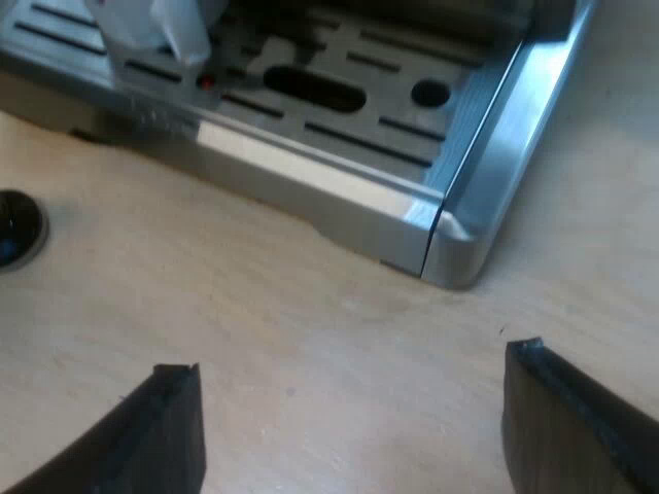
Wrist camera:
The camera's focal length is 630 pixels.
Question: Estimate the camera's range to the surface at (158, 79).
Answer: About 12.8 in

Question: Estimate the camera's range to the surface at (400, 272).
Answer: About 12.8 in

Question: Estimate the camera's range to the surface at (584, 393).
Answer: About 3.7 in

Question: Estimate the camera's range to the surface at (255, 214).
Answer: About 13.7 in

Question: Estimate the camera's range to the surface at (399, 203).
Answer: About 11.0 in

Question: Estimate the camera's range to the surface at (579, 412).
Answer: About 3.5 in

